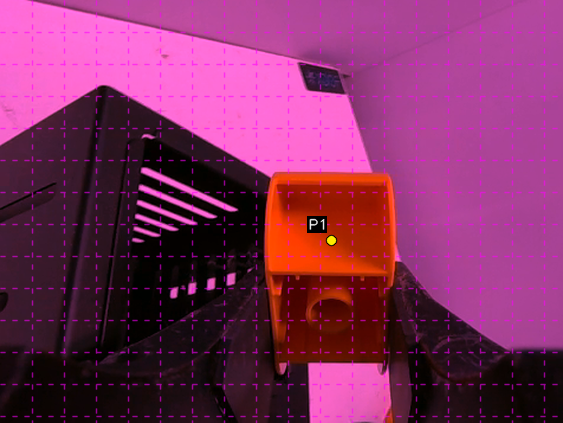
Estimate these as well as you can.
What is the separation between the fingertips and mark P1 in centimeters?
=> 2.7 centimeters
